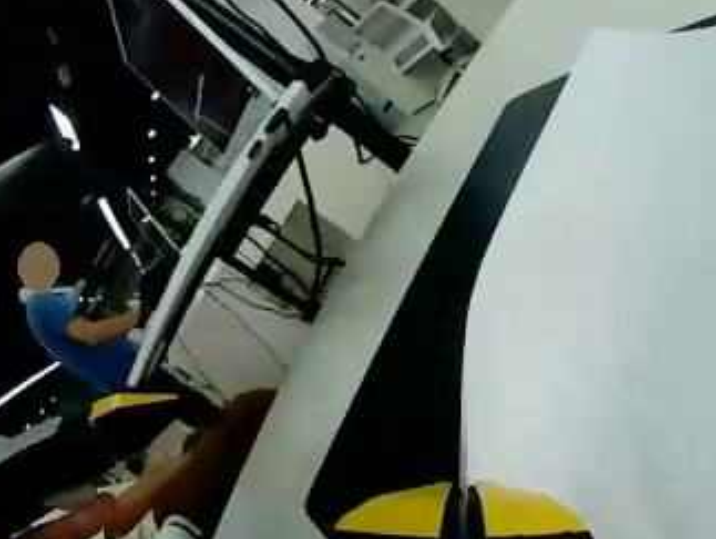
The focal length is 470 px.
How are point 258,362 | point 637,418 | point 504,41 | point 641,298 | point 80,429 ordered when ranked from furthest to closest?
1. point 258,362
2. point 504,41
3. point 80,429
4. point 641,298
5. point 637,418

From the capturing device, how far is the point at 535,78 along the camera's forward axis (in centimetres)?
32.2

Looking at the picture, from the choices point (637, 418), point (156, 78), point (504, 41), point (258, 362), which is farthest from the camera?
point (258, 362)

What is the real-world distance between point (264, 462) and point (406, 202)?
23.9 centimetres

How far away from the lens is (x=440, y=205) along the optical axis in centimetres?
32.7

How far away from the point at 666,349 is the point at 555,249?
3.00 inches

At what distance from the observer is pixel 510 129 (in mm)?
299

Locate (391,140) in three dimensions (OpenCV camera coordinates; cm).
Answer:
(3.6, -15.1, 53.7)

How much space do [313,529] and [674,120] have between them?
0.884ft

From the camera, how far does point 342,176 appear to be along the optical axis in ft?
6.541

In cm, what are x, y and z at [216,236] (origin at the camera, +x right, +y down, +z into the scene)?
(-10.6, -2.5, 33.6)

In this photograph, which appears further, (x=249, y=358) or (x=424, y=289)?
(x=249, y=358)

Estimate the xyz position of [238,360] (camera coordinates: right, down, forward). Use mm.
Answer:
(-426, 310, 1588)

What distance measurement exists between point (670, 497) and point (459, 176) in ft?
0.894

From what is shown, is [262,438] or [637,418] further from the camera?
[262,438]

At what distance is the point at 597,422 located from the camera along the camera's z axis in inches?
4.75

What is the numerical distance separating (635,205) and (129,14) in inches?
18.90

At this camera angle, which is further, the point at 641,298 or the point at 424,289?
the point at 424,289

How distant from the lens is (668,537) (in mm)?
80

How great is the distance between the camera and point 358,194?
1.933 metres

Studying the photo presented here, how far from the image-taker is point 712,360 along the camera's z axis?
0.098 m

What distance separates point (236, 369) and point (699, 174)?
1614mm

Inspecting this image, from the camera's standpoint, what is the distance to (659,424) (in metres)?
0.103
